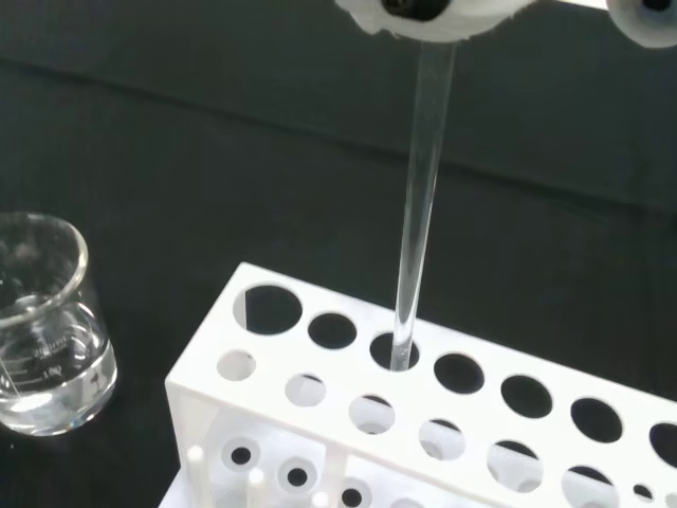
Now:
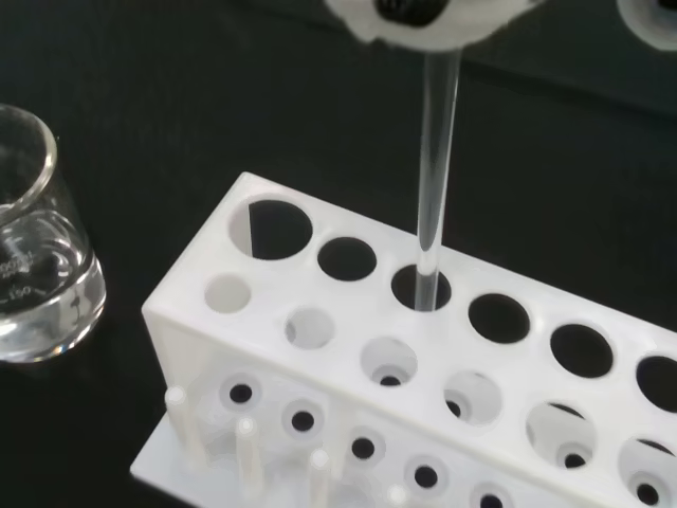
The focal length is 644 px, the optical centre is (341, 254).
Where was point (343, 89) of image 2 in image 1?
[315, 182]
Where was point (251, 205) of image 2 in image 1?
[247, 291]
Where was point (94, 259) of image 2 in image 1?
[109, 343]
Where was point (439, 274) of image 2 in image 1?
[412, 340]
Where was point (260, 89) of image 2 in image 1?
[243, 185]
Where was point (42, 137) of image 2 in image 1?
[76, 242]
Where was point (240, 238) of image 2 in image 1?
[241, 318]
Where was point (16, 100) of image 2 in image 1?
[25, 203]
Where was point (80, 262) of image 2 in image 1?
[98, 346]
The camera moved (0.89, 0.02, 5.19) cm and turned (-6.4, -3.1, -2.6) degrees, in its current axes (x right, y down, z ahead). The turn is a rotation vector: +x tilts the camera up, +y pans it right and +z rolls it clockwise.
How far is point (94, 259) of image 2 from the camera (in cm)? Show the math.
Match in image 1: (109, 343)
Lens distortion: small
Corrected for the turn = (109, 343) rotated by (6.4, 3.1, 2.6) degrees = (147, 260)
Parallax in x = 147 - 94 = 53 px
Pixels from centre = 147 - 341 = -194 px
Depth = (focal length × move right - pixels from centre × move ahead) / parallax = (644 × 0.89 - (-194) × 5.19) / 53 = (573.16 - (-1006.86)) / 53 = 1580.02 / 53 = 29.8 cm
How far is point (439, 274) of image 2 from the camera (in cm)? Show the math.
Match in image 1: (412, 340)
Lens distortion: small
Corrected for the turn = (412, 340) rotated by (6.4, 3.1, 2.6) degrees = (444, 272)
Parallax in x = 444 - 439 = 5 px, too small to triangulate
Estimated depth ≈ 23.9 cm
